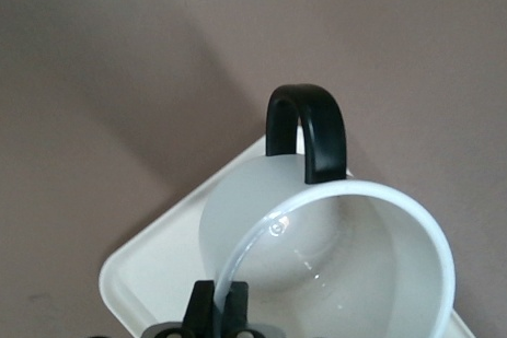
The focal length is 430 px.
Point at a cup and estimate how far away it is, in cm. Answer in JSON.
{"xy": [344, 260], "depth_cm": 21.7}
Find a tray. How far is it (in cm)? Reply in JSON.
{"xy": [149, 276], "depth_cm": 34.5}
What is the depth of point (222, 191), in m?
0.193
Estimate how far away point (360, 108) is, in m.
0.328
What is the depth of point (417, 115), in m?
0.328
